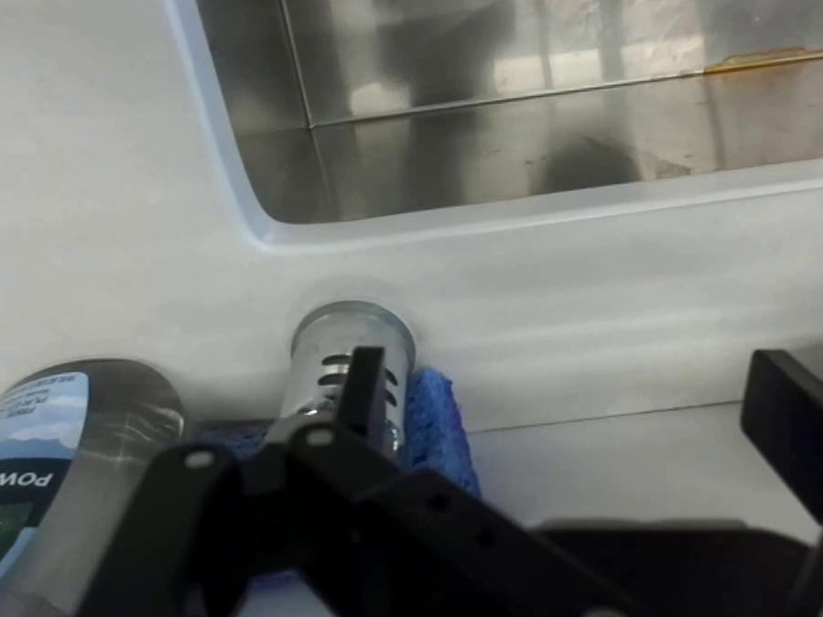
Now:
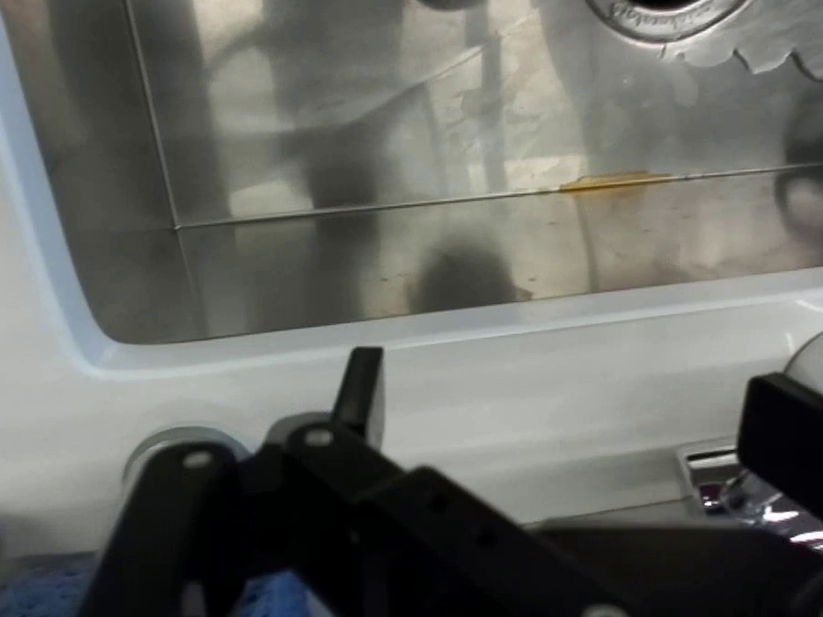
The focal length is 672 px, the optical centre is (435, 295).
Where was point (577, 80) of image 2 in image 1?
out of view
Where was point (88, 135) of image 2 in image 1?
[227, 35]
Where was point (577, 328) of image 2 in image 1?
[742, 199]
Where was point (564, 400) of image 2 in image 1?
[723, 278]
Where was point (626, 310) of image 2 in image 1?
[799, 180]
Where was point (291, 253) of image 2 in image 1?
[426, 144]
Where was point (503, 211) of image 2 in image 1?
[647, 93]
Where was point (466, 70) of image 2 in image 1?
out of view
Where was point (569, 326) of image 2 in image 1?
[734, 197]
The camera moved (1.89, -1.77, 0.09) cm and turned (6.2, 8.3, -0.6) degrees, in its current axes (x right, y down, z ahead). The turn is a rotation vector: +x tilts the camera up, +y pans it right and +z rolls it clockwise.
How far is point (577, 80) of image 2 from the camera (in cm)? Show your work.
Match in image 1: out of view, so can't triangulate
Estimated depth ≈ 37.8 cm
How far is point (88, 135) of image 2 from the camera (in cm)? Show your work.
Match in image 1: (227, 35)
Lens distortion: small
With the camera's turn undone = (227, 35) rotated by (-6.2, -8.3, 0.6) degrees = (127, 101)
Disparity in x = 127 − 88 = 39 px
Pixels from centre = 127 − 435 = -308 px
Depth = (focal length × move right − pixels from centre × move ahead) / disparity = (672 × 1.89 − (-308) × 0.09) / 39 = (1270.08 − (-27.72)) / 39 = 1297.8 / 39 = 33.3 cm
